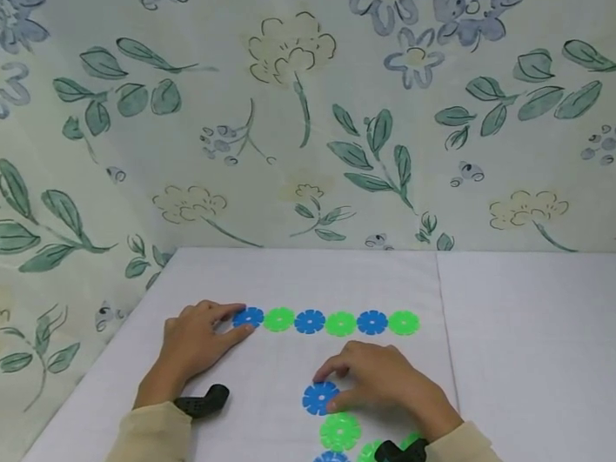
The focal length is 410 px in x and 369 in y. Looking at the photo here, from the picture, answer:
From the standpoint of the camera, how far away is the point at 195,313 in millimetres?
653

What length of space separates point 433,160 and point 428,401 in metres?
0.382

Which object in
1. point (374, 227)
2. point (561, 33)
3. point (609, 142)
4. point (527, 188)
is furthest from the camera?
point (374, 227)

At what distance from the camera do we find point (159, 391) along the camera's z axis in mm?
548

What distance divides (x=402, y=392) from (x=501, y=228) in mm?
392

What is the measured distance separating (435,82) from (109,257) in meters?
0.567

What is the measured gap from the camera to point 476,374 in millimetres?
548

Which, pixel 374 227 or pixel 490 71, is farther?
pixel 374 227

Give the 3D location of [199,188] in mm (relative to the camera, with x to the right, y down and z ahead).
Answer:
(-183, -82, 741)

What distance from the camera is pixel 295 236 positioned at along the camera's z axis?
2.585 feet

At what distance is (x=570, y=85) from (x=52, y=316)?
2.520ft

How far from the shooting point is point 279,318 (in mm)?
674

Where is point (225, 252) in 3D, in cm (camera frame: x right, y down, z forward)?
(-15.4, 4.4, 81.9)

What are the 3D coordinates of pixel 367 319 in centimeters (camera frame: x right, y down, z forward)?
(9.3, 15.2, 63.9)

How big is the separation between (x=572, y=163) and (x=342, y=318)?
0.456 metres

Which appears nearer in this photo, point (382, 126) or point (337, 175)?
point (382, 126)

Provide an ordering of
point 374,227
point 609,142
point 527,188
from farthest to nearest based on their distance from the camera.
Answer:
point 374,227, point 527,188, point 609,142

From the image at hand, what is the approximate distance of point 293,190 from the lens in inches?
27.85

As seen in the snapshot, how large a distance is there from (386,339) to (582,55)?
519 mm

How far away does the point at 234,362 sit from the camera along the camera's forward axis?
2.021 feet

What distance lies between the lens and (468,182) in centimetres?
64.0

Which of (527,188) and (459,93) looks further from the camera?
(527,188)

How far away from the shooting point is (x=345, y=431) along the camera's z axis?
51.5 centimetres
